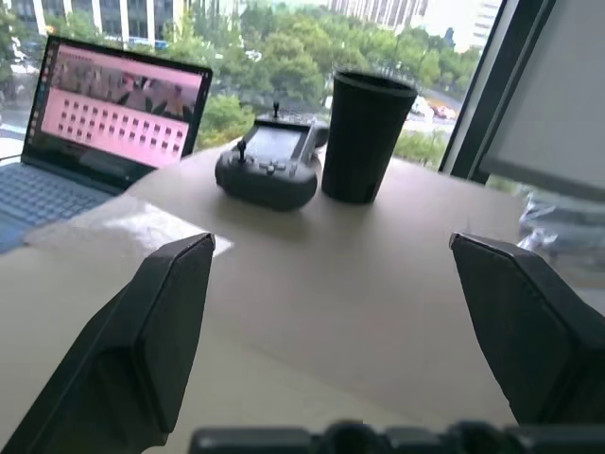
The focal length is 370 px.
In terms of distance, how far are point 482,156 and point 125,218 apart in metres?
0.784

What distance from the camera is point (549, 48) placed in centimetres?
72.6

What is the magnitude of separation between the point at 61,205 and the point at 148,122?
0.801 feet

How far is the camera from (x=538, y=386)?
0.068 m

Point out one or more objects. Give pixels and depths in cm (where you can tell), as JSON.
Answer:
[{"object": "laptop", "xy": [112, 105], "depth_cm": 76.4}, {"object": "black cup", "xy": [364, 136]}, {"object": "controller", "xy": [269, 168], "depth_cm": 38.7}]

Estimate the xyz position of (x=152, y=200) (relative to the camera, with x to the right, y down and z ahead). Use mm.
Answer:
(-152, -29, 375)

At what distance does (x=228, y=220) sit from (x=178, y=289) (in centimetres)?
29.7

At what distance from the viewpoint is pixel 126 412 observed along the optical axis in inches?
2.50

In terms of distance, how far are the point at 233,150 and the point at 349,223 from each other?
0.153 metres

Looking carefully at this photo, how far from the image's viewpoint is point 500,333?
80 millimetres

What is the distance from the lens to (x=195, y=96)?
28.38 inches

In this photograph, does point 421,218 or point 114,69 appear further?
point 114,69

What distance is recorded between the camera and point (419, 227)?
42.6 centimetres

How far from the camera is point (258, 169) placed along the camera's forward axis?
0.390 m

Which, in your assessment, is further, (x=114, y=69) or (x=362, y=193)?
(x=114, y=69)

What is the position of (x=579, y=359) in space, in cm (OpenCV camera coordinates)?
(4.5, 2.1, 6.0)

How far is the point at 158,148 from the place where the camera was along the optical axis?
773 millimetres

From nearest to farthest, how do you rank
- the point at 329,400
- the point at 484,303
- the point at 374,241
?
the point at 484,303 → the point at 329,400 → the point at 374,241
